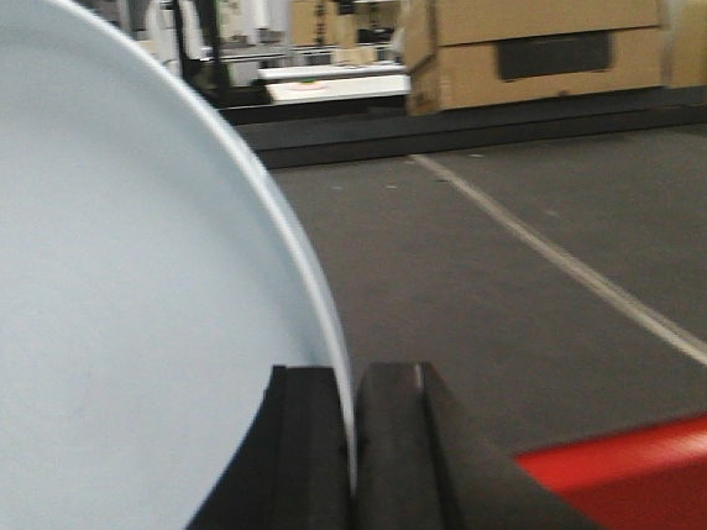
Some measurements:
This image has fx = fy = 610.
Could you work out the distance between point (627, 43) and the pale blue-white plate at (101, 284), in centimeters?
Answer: 155.4 centimeters
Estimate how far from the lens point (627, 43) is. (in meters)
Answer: 1.432 meters
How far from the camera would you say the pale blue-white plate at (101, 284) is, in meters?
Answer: 0.150 meters
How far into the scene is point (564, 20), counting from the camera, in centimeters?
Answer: 137.7 centimeters
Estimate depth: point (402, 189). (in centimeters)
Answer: 112.7 centimeters
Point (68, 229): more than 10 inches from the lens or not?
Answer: no
